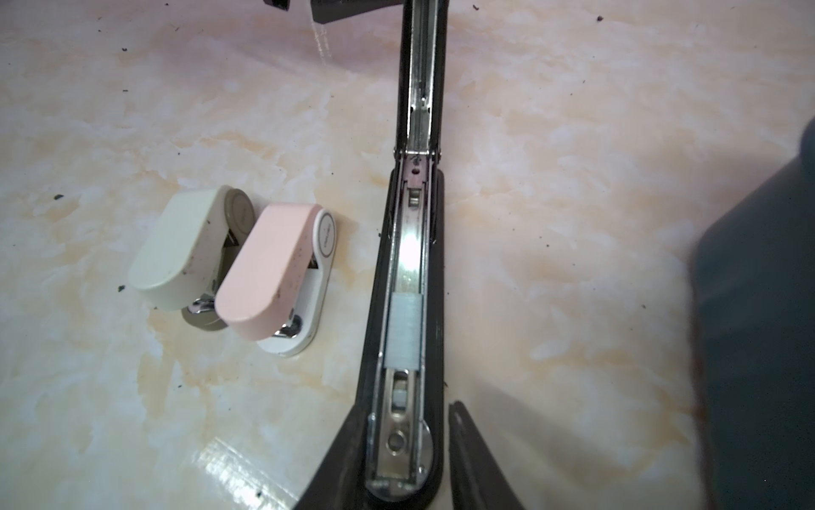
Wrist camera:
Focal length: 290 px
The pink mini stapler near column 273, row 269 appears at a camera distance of eleven centimetres.
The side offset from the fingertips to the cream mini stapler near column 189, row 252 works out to eight centimetres to the left.
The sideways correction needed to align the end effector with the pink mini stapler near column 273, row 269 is five centimetres to the left.
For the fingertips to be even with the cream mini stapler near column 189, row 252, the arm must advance four centimetres.
